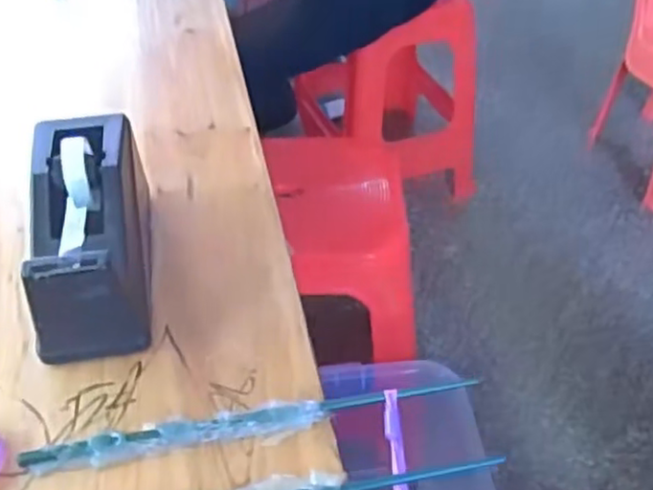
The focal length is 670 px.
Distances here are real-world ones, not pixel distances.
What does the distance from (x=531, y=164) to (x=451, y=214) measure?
1.051ft

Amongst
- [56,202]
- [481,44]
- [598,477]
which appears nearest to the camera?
[56,202]

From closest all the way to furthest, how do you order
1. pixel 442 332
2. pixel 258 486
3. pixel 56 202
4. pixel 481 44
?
pixel 258 486, pixel 56 202, pixel 442 332, pixel 481 44

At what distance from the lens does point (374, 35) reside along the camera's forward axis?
1.344 metres

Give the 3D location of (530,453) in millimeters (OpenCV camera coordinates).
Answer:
(347, 353, 1098)

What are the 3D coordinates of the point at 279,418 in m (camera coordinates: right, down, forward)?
(-0.025, 0.092, 0.347)

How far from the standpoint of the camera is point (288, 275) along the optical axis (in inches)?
16.93

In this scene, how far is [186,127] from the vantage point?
55.8 centimetres

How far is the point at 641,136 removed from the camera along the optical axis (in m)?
1.716

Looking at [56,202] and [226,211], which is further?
[226,211]

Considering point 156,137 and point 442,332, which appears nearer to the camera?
point 156,137

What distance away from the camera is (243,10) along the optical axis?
1.343m

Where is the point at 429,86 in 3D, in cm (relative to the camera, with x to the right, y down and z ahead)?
(25.8, -39.4, 168.5)

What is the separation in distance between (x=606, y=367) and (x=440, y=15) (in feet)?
2.487

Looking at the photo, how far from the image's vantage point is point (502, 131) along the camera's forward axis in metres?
1.820

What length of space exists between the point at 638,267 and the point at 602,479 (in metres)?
0.529

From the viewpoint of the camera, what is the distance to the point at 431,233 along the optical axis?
151.2cm

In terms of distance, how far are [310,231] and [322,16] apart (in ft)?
2.125

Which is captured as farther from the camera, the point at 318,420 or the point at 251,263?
the point at 251,263

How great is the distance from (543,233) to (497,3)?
4.412 feet

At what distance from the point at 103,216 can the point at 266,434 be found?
6.08 inches

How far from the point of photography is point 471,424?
0.856 m

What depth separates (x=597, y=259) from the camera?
4.690ft
